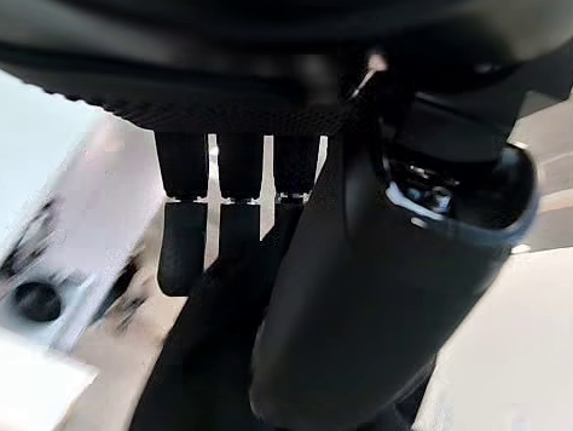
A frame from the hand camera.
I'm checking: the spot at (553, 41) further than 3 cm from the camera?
Yes.
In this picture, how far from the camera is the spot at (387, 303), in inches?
That's 2.6 in.
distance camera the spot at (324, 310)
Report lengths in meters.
It's 0.070 m away.
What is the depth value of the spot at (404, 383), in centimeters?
7.8 cm.
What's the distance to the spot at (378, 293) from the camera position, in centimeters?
I'd say 6.4 cm.
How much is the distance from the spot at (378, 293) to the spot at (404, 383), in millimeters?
approx 27 mm
